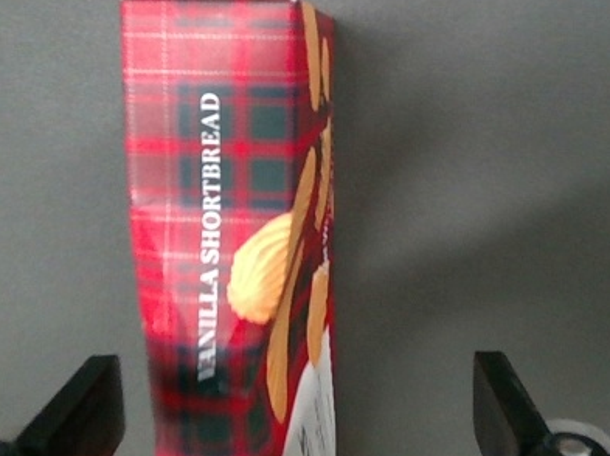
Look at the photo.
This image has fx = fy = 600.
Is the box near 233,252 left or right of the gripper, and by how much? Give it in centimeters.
1.1 centimeters to the left.
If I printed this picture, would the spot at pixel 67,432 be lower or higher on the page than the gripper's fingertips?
Lower.
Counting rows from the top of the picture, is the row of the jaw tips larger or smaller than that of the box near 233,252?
Larger.
